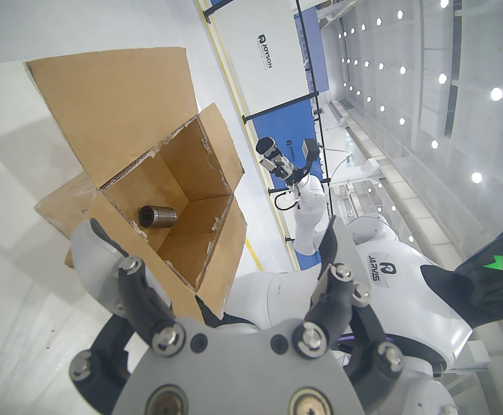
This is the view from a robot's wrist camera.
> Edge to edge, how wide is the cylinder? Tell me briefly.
It measures about 48 millimeters.
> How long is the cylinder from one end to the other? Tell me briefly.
Around 84 millimeters, longest side.
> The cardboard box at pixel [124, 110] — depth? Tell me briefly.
Approximately 216 millimeters.
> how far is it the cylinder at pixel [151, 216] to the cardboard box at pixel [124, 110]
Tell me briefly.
245 millimeters or so.
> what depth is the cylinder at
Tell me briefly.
That's 413 millimeters.
